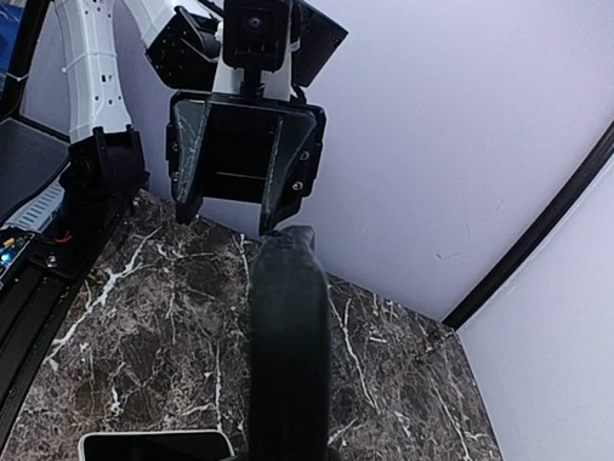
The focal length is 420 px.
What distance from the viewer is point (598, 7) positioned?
1.847 feet

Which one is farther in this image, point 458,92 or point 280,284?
point 458,92

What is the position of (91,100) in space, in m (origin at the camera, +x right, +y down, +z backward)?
(-0.236, -0.148, -0.403)

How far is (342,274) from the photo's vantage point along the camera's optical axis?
2.716 ft

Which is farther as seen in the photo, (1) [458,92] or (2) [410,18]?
(1) [458,92]

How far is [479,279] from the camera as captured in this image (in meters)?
0.87

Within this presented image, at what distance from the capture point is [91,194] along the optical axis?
1.445 ft

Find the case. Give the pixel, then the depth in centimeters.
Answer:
(289, 364), 5.6 centimeters

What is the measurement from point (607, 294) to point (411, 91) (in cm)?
48.9

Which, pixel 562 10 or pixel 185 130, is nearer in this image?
pixel 185 130

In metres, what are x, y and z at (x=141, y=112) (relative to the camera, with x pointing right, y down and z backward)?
(-0.273, -0.200, -0.638)

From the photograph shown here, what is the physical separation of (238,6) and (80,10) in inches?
12.71

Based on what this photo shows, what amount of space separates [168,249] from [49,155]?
0.854 feet

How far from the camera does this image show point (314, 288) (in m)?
0.06

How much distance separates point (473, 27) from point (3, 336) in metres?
0.77

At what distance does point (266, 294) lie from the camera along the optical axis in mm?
59

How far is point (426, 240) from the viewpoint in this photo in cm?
80.5

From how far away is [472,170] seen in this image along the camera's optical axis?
0.73m
